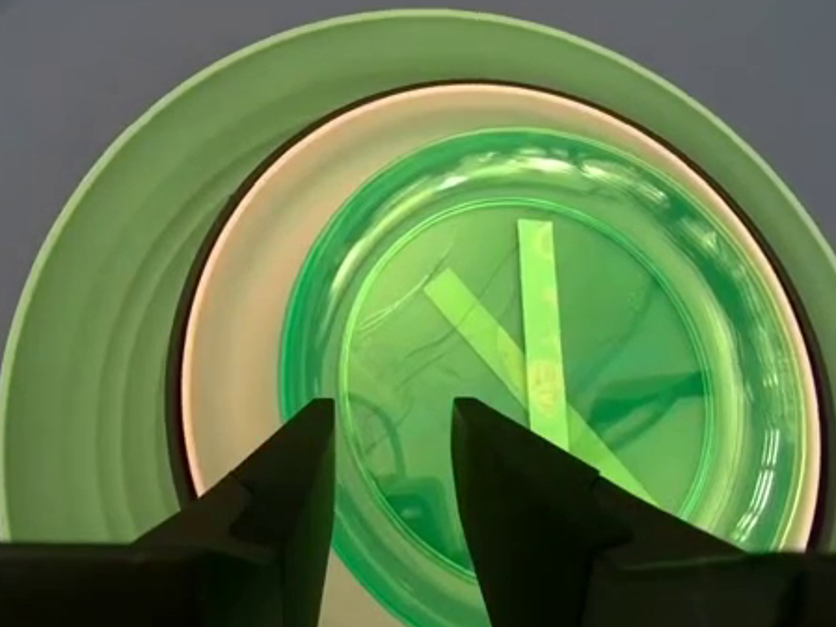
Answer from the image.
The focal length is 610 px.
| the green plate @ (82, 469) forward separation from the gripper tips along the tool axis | 48mm. |
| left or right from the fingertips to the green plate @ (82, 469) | Left. |
